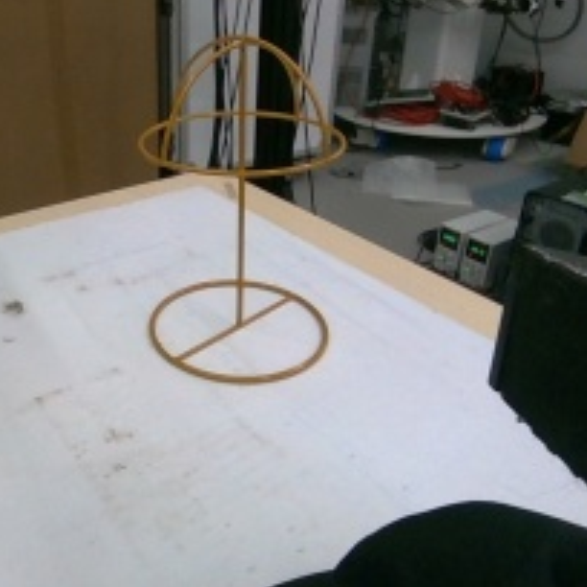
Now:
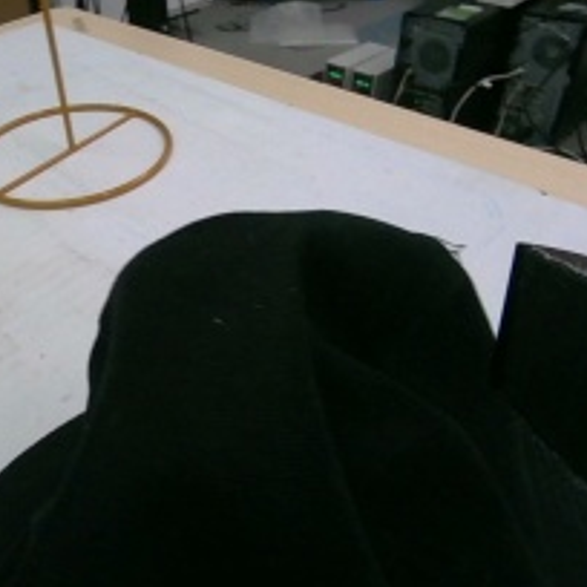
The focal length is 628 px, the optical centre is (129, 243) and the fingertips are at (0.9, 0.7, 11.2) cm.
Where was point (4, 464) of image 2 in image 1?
out of view
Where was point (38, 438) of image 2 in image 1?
out of view
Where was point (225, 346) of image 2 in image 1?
out of view
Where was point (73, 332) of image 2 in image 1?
[253, 507]
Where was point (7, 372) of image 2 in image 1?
[198, 534]
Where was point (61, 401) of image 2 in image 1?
[247, 571]
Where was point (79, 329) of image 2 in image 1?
[257, 505]
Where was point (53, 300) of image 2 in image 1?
[233, 473]
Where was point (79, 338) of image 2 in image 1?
[258, 513]
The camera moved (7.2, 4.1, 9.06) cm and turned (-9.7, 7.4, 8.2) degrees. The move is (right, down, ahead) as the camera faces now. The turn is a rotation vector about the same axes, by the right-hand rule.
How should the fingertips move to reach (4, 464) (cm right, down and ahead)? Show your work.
Match in image 1: out of view, so can't triangulate
Estimated depth ≈ 26.6 cm
Right of the camera = (x − centre x) × depth ÷ focal length = (4 − 129) × 26.6 ÷ 628 = -5.3 cm
Down from the camera = (y − centre y) × depth ÷ focal length = (464 − 243) × 26.6 ÷ 628 = 9.4 cm
From the fingertips = (right, down, depth) − fingertips = (-5.3, 9.4, 26.6) − (0.9, 0.7, 11.2) = (-6.2, 8.7, 15.4) cm
Is that point where the fingertips would close? no
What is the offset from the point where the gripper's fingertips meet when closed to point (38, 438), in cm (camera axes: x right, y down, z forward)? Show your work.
Match in image 1: out of view, so can't triangulate
Estimated depth ≈ 27.5 cm
Right of the camera = (x − centre x) × depth ÷ focal length = (38 − 129) × 27.5 ÷ 628 = -4.0 cm
Down from the camera = (y − centre y) × depth ÷ focal length = (438 − 243) × 27.5 ÷ 628 = 8.5 cm
From the fingertips = (right, down, depth) − fingertips = (-4.0, 8.5, 27.5) − (0.9, 0.7, 11.2) = (-4.9, 7.8, 16.3) cm
Is that point where the fingertips would close? no
